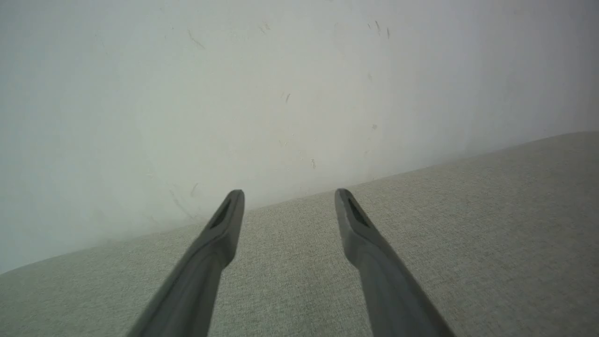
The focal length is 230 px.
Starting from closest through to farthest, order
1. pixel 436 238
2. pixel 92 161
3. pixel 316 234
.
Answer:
1. pixel 436 238
2. pixel 316 234
3. pixel 92 161

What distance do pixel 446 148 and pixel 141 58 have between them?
561 mm

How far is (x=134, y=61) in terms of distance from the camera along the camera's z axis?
0.989 ft

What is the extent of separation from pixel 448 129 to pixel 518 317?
0.408 meters

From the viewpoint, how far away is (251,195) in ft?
1.418

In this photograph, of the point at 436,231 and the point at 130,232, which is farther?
the point at 130,232

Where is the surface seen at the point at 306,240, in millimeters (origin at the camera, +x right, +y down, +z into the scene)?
(9, 78, 227)

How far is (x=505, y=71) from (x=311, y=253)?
1.710ft

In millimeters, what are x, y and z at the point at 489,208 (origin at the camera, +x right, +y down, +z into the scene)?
(180, 44, 210)

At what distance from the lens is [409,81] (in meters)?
0.397

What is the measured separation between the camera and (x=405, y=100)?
41.1cm

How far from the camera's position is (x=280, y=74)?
348 millimetres

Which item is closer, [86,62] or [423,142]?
[86,62]

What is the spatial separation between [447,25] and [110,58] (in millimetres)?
509

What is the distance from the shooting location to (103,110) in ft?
1.041

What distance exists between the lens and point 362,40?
352 millimetres

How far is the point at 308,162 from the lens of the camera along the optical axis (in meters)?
0.426

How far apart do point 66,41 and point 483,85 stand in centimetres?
67.4

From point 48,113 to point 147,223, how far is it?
0.223 meters

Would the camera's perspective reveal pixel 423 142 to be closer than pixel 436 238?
No

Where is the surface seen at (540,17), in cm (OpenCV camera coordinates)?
(46.0, -27.5, 39.9)

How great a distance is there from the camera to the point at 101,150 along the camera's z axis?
13.36 inches

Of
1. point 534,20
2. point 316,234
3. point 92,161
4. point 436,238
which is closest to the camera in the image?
point 436,238
